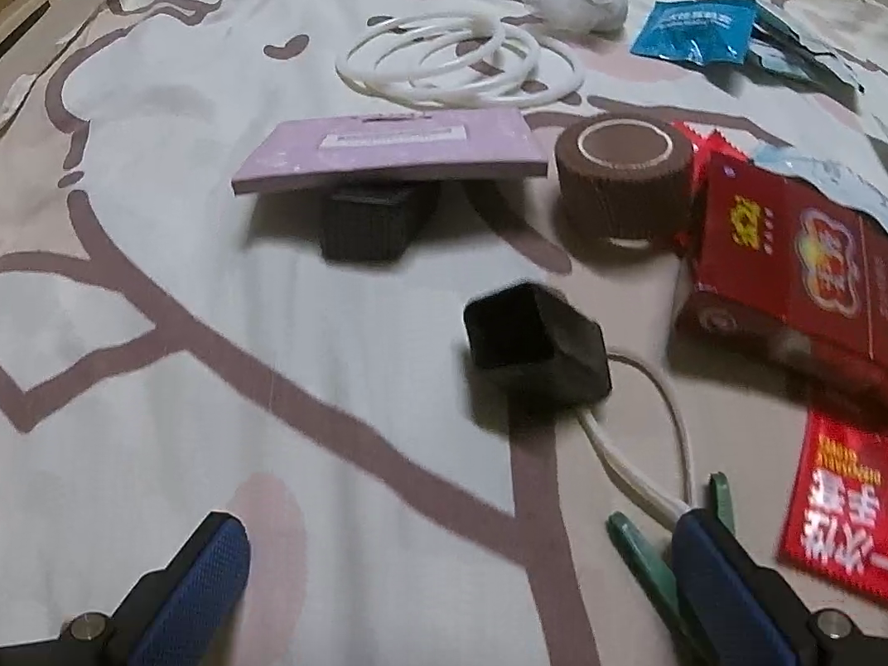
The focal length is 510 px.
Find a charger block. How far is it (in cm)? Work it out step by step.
Position in the image: (537, 345)
Edges: (525, 282), (547, 400)
Size in pixels = √((547 − 525)² + (400 − 282)²) = 120 px
Physical size ≈ 2.9 cm
Depth = focal length × physical size / size in pixels = 510 × 2.9 / 120 = 12.3 cm
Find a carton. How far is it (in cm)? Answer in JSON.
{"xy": [813, 295], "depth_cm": 11.0}
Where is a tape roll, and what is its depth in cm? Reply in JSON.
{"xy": [626, 183], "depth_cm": 12.8}
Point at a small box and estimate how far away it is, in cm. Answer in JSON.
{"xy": [374, 224], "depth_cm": 14.1}
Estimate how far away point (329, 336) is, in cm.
13.6
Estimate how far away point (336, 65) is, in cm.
20.8
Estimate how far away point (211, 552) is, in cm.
9.0
